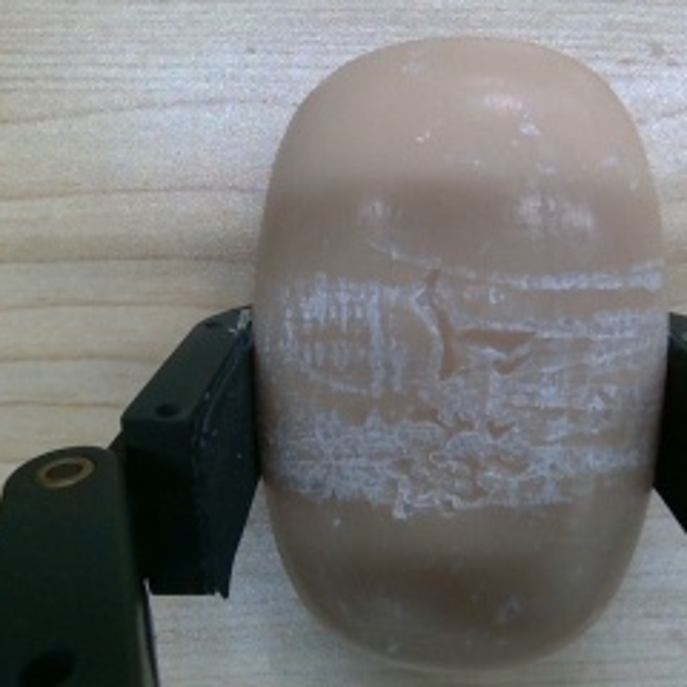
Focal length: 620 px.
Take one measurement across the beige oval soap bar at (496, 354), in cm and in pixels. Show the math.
Physical size ≈ 4.8 cm
Endpoints: (259, 354), (662, 354)
Size in the image = 662 - 259 = 403 px
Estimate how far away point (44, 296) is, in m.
0.105
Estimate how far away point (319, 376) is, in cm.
7.1
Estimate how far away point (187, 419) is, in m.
0.065
